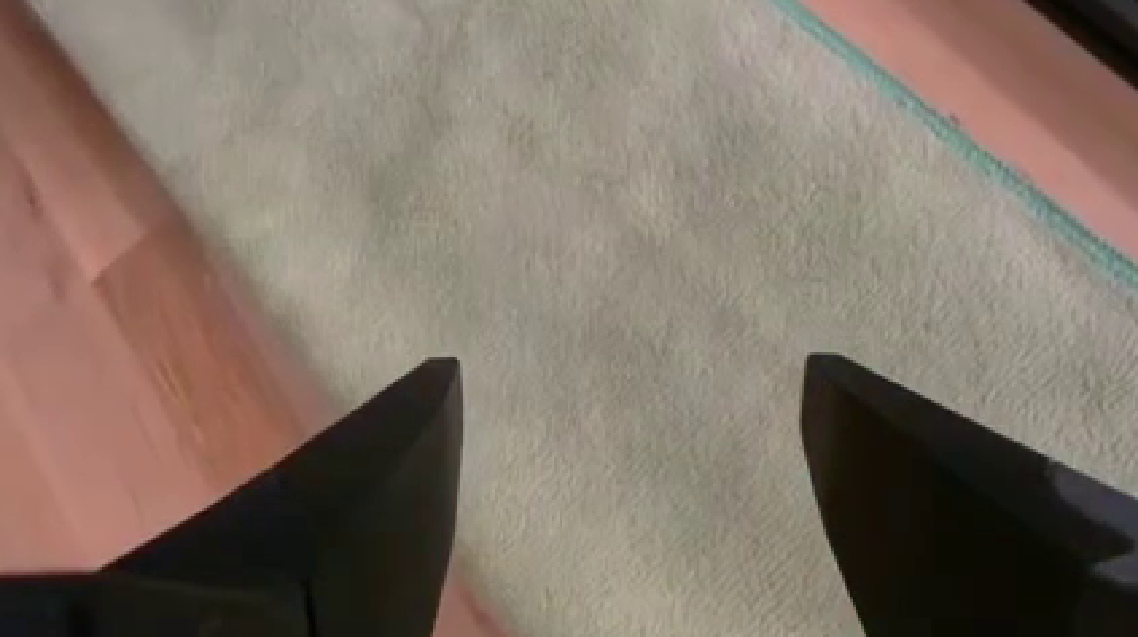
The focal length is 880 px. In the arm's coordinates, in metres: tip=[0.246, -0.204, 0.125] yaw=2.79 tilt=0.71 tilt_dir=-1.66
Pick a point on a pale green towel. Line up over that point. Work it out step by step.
Pale green towel: pixel (547, 165)
Where the gripper would land: (707, 472)
Offset right in the picture ≈ -0.045 m
Offset up in the picture ≈ 0.092 m
Picture right, in the arm's axes = (cos(yaw), sin(yaw)) = (cos(2.79), sin(2.79)) = (-0.939, 0.344)
Picture up, in the arm's axes = (-sin(yaw), cos(yaw)) = (-0.344, -0.939)
Move = offset right · picture right + offset up · picture up = -0.045 · (-0.939, 0.344) + 0.092 · (-0.344, -0.939) = (0.011, -0.102) m
Target = tip + move = (0.246, -0.204) + (0.011, -0.102) = (0.257, -0.306) m
Distance to move = √(0.011² + (-0.102)²) = 0.103 m
Lined up before the move (within 0.02 m)? 0.103 ≥ 0.02, so no
